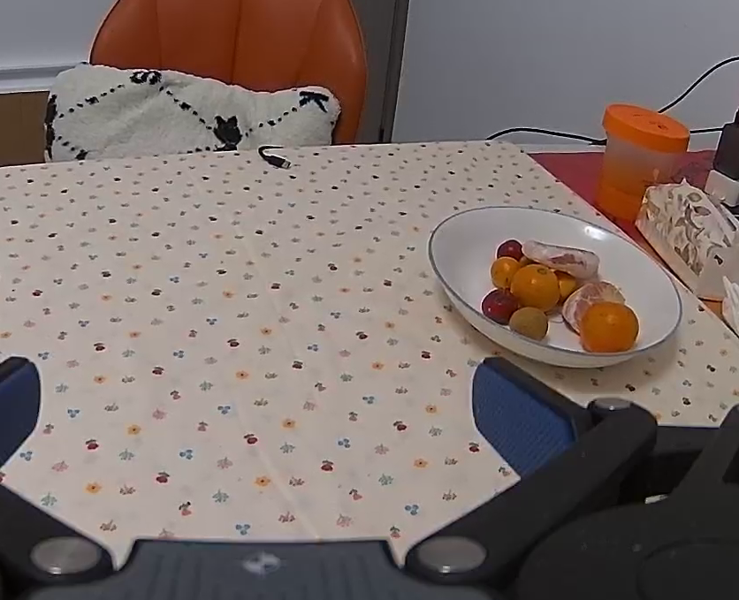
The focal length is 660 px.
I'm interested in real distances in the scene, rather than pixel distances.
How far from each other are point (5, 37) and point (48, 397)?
1.571 metres

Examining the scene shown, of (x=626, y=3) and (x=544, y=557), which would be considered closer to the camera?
(x=544, y=557)

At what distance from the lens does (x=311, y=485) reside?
0.343 meters

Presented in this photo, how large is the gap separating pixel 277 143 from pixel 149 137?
0.199 m

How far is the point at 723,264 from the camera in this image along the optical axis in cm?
54.3

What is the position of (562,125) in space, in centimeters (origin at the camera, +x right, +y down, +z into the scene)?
(44.2, -37.6, 139.9)

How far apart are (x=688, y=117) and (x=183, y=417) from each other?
1.069 meters

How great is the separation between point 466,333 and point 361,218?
17.6 cm

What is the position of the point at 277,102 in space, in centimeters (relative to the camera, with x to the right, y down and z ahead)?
(-14.4, -31.2, 100.6)

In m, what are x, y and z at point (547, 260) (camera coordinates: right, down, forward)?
(0.137, -0.027, 0.492)

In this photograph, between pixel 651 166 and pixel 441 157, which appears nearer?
pixel 651 166

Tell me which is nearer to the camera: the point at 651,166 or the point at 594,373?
the point at 594,373

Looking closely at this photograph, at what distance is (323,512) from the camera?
1.076 ft

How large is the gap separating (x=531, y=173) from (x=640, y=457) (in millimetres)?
695

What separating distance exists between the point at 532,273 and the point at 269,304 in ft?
0.641

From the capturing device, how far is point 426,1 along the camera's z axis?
71.03 inches

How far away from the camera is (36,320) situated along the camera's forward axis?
0.411 metres

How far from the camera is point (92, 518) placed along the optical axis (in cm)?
29.6

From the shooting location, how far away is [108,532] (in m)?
0.292

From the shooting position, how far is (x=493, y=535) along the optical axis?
0.233 ft

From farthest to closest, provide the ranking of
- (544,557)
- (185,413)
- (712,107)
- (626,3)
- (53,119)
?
(626,3), (712,107), (53,119), (185,413), (544,557)

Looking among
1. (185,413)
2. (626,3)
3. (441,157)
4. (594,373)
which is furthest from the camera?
(626,3)

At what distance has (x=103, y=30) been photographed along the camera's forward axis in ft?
3.206
